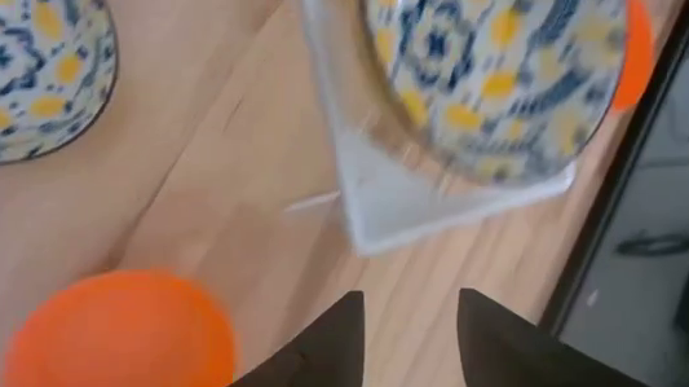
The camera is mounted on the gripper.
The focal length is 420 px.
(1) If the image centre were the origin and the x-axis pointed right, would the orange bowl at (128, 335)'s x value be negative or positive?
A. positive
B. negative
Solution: B
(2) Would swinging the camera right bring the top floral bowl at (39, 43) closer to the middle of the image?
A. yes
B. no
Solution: B
